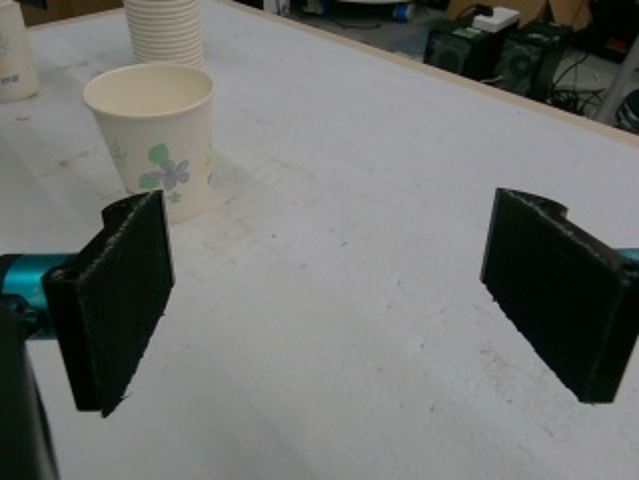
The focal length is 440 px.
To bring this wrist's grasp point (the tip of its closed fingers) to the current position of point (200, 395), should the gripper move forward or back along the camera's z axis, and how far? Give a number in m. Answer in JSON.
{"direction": "forward", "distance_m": 0.081}

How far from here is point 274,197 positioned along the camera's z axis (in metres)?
0.30

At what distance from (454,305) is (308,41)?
417 mm

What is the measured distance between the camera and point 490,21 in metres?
1.52

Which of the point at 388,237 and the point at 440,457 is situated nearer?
the point at 440,457

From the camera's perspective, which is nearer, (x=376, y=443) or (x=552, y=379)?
(x=376, y=443)

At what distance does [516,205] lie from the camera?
98mm

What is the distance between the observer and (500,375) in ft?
0.70

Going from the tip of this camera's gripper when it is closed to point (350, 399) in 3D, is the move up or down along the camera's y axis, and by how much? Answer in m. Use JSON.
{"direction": "down", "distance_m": 0.066}

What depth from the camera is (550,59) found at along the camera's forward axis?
5.290 feet

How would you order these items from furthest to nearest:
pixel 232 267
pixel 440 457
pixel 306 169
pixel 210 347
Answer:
pixel 306 169 > pixel 232 267 > pixel 210 347 > pixel 440 457

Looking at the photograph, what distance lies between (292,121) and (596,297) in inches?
13.26

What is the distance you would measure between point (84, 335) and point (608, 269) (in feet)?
0.28

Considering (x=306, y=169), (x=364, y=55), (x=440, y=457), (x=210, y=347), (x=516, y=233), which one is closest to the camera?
(x=516, y=233)

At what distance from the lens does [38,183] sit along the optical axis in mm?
298

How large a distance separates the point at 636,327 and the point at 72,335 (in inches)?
3.66

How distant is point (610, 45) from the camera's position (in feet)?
7.76

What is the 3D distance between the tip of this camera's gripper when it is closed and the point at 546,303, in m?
0.05

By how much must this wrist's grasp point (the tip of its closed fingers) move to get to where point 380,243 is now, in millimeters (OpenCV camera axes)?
(36, -5, 163)

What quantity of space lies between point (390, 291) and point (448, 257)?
0.161ft

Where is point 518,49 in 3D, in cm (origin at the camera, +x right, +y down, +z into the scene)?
(69.6, -67.1, 156.1)

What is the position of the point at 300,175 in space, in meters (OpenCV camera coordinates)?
(-0.015, -0.049, 0.325)

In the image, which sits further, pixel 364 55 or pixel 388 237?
pixel 364 55

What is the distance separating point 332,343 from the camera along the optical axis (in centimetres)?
21.9

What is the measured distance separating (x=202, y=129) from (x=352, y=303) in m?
0.13

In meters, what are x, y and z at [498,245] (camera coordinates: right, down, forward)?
(0.042, 0.001, 0.106)

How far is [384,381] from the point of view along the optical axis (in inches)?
8.11
